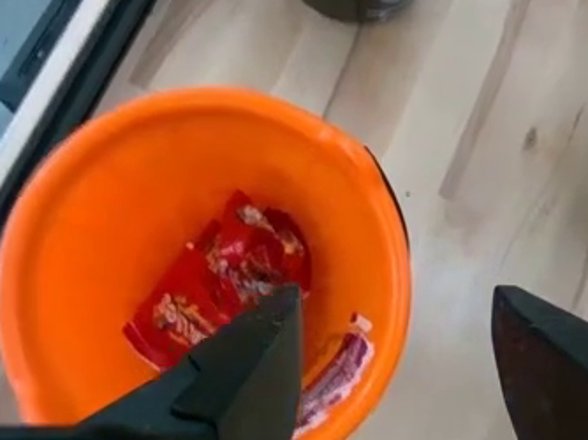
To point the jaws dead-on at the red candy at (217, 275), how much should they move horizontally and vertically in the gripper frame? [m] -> Left 0.084 m, down 0.088 m.
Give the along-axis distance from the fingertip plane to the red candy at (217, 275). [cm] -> Approximately 19.0 cm.
